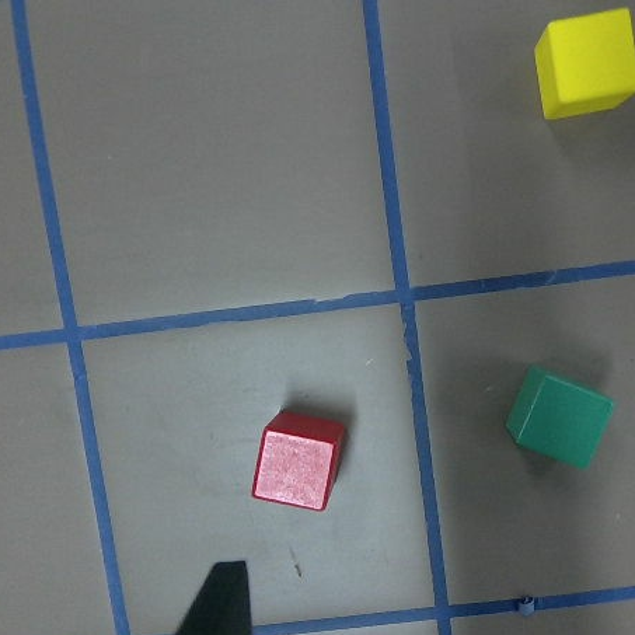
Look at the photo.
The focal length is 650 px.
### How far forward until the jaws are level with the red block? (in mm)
241 millimetres

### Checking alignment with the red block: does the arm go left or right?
left

